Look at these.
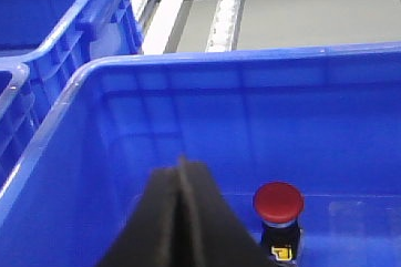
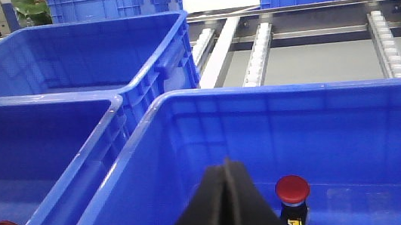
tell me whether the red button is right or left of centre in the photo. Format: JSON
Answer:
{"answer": "right"}
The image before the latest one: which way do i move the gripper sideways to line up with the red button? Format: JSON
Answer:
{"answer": "right"}
